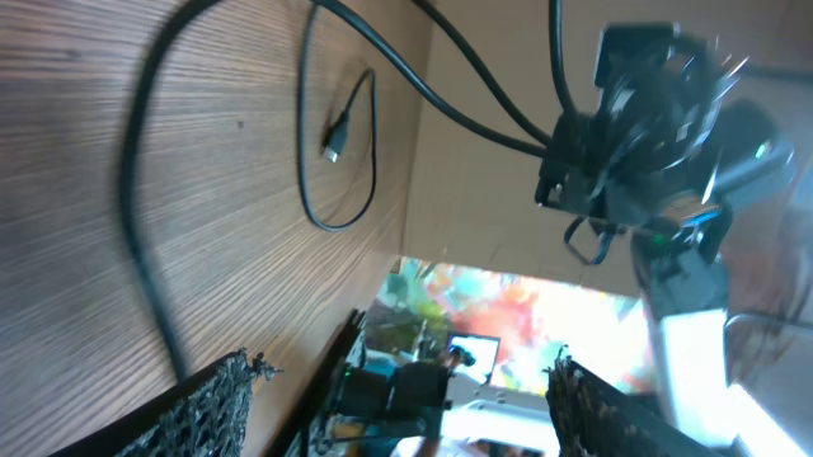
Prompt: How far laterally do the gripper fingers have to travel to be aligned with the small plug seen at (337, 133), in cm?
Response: Should be 6.9 cm left.

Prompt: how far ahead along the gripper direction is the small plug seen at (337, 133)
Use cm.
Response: 33.5 cm ahead.

